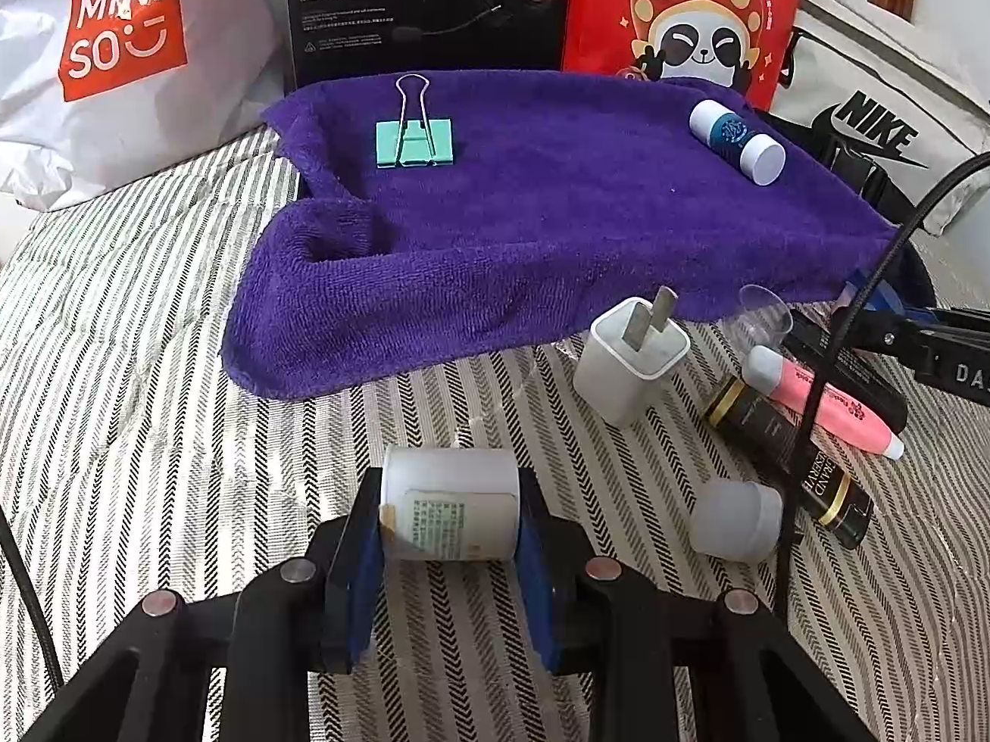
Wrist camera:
Operator: Which image direction, left or right, takes a centred tool away from the Miniso bag at [123, 28]?
A: right
B: left
Robot: A
Operator: Which direction, right or left, in the image should the teal binder clip be carried to place it onto the black-and-gold tube?
A: left
B: right
Robot: B
Operator: After a horizontal flip of this frame, like a selfie preview, where would the black-and-gold tube appear: right or left?
A: left
B: right
Robot: A
Operator: Printed on a clear overhead transparency and flipped over, which side of the white charger would the teal binder clip show up on, right or left?
A: left
B: right
Robot: B
Operator: Which side edge of the image does the white labelled bottle at [448, 490] fail to be nearer to than the white charger, left or right?
A: right
B: left
Robot: A
Operator: Does the white charger fail to be farther from the lens than the white-and-blue bottle at [736, 141]?
A: no
B: yes
Robot: B
